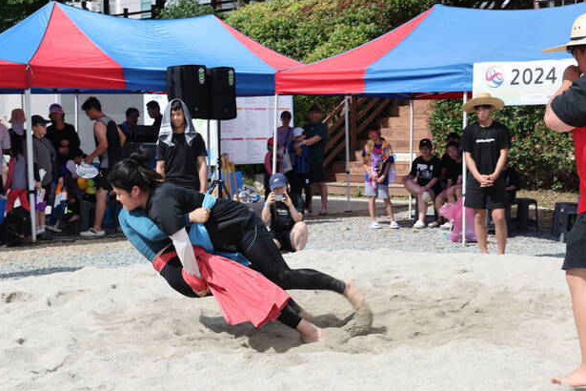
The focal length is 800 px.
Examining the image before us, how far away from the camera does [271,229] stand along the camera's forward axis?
7.71m

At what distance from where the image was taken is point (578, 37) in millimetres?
3673

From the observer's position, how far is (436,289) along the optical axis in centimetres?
643

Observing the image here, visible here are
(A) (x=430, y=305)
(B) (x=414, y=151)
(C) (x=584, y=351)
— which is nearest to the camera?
(C) (x=584, y=351)

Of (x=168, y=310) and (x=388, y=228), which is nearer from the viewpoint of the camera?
(x=168, y=310)

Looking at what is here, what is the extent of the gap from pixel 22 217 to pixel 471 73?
5.81 m

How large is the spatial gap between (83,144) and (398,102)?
777 centimetres

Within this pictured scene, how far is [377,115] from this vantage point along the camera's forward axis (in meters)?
18.4

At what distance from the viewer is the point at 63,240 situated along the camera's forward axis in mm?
10529

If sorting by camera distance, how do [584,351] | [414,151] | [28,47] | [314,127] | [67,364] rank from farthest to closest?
[414,151], [314,127], [28,47], [67,364], [584,351]

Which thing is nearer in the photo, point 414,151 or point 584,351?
point 584,351

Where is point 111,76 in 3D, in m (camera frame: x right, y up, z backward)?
(-2.43, 1.59, -10.68)

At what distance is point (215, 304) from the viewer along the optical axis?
20.1ft

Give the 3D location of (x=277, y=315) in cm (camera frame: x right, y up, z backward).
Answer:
(-9, -69, -462)

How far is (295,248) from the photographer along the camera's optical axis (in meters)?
7.56

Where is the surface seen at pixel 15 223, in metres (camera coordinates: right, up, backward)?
(-3.50, -0.36, -10.00)

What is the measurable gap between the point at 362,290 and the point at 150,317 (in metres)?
1.73

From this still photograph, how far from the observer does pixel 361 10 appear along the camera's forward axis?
20.3 metres

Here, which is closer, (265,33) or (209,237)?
(209,237)

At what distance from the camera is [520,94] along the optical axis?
879cm

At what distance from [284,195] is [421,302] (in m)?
2.11

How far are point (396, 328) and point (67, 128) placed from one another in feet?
25.8

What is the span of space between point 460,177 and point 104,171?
4.98m
